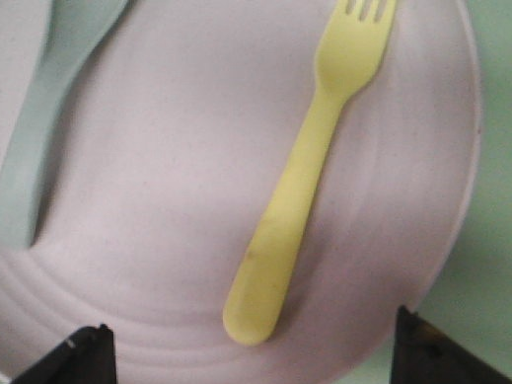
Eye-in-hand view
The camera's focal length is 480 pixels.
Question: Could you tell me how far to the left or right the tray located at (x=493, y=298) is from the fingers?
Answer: Roughly 4.0 inches to the right.

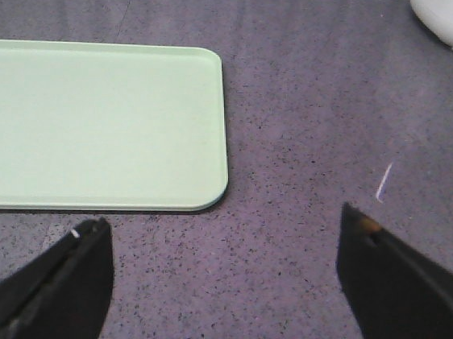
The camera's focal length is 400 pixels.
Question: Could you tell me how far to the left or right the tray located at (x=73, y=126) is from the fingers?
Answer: Roughly 5.9 inches to the left.

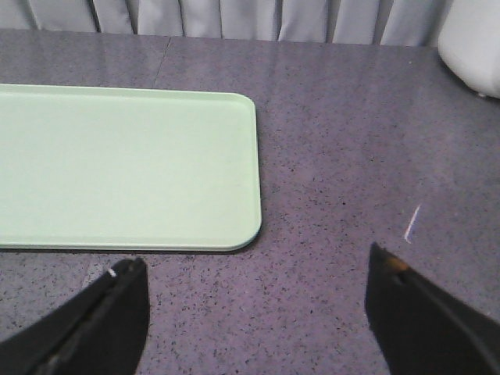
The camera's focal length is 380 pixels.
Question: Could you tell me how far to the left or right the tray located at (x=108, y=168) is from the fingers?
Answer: Roughly 6.1 inches to the left.

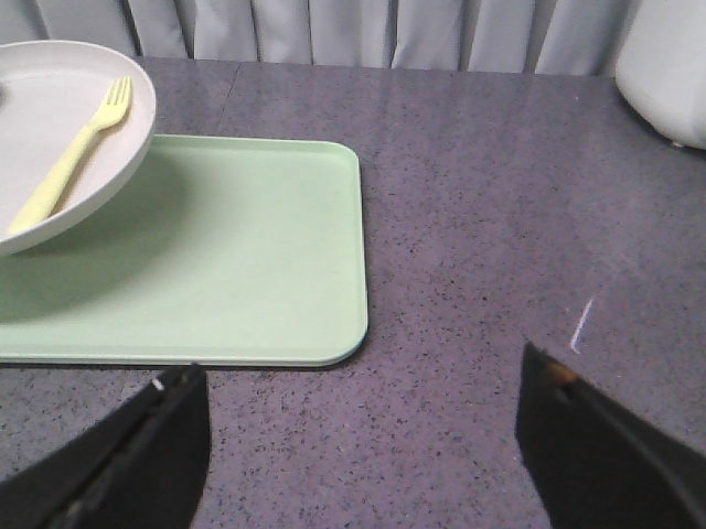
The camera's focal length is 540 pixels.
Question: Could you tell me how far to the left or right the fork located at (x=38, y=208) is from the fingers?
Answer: Roughly 8.5 inches to the left.

